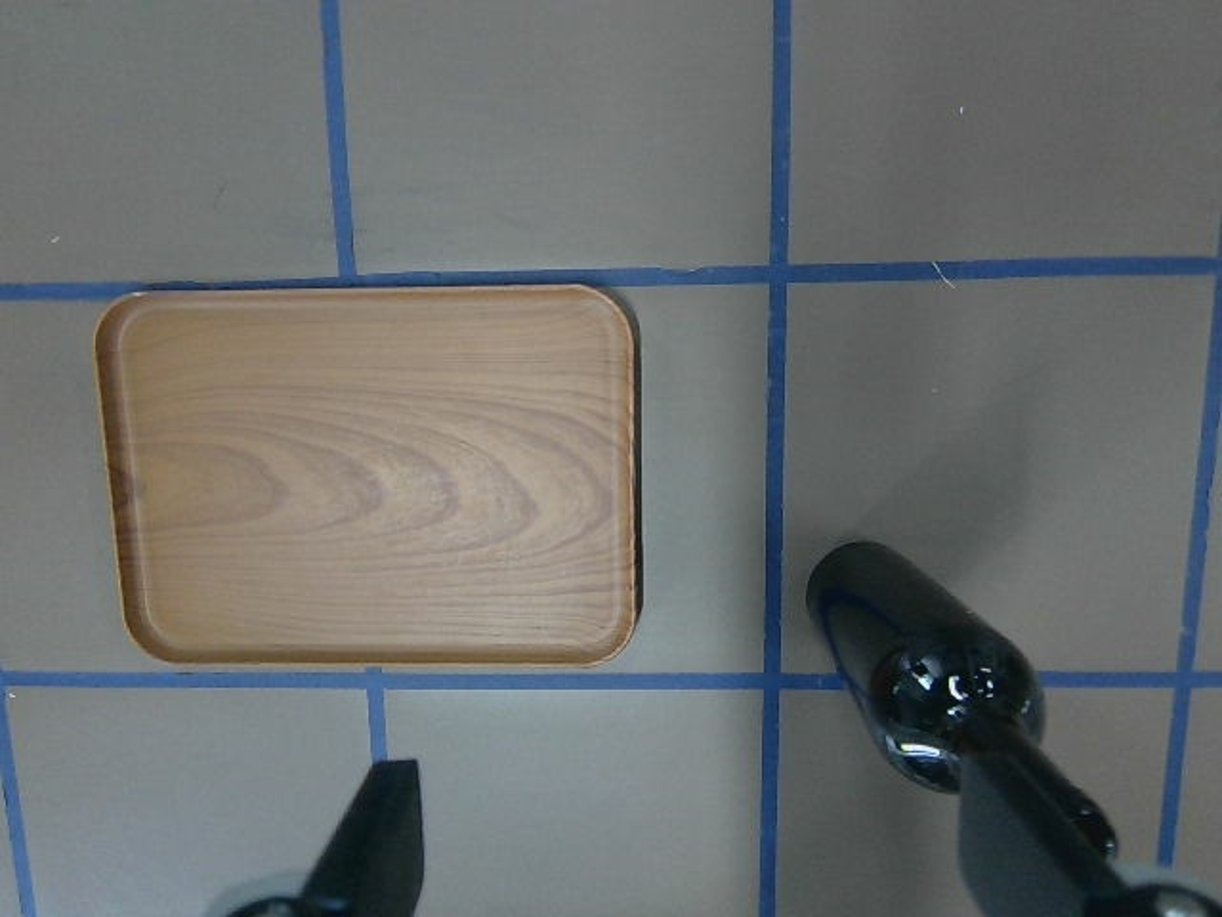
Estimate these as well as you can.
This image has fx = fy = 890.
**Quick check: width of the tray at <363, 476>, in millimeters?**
222 millimeters.

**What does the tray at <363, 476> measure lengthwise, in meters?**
0.312 meters.

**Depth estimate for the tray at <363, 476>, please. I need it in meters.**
0.521 meters.

